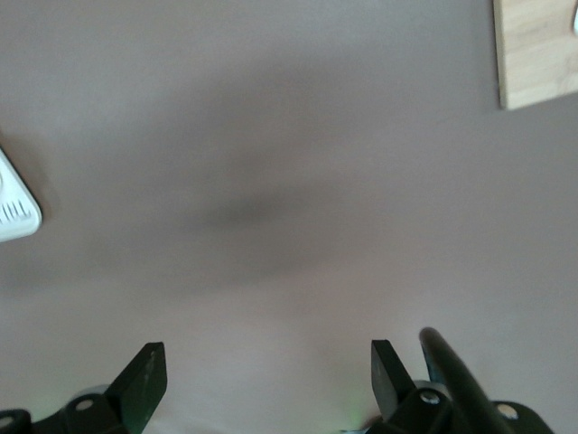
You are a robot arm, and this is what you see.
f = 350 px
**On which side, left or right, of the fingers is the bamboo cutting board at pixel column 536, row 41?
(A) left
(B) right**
B

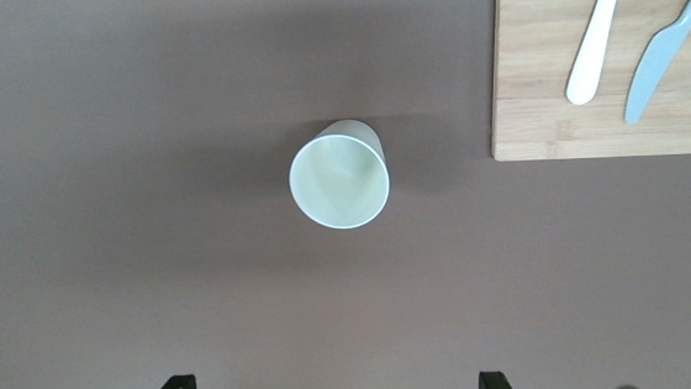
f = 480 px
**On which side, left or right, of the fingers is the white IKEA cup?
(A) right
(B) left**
B

